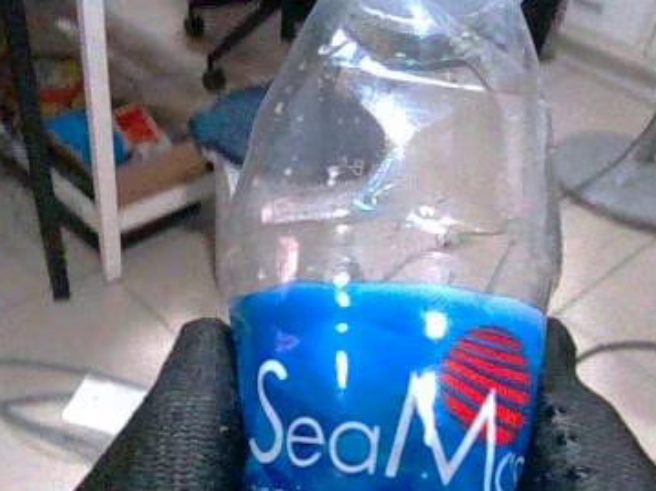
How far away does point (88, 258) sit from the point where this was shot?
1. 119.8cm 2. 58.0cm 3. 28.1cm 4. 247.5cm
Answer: 1
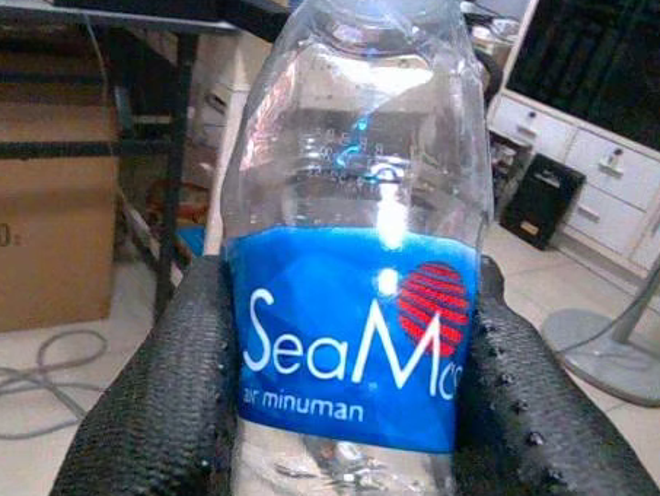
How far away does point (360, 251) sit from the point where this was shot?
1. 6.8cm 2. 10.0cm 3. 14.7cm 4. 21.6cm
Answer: 1
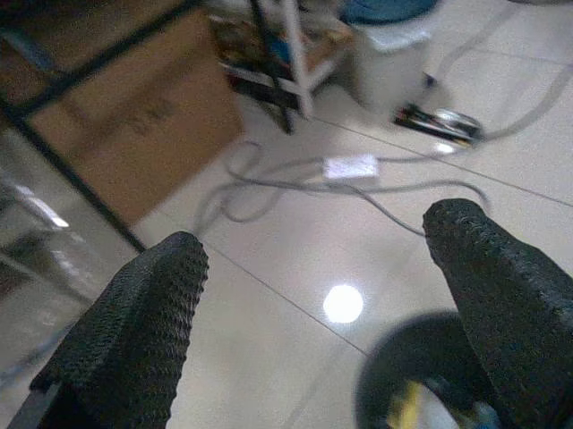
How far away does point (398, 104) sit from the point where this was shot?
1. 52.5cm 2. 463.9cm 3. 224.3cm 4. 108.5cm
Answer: 4
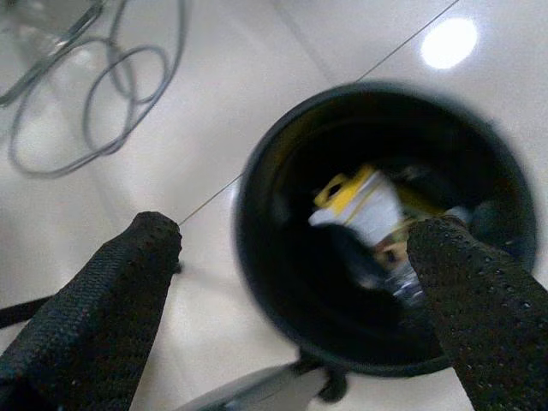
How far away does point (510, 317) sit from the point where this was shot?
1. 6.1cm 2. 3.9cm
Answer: 1
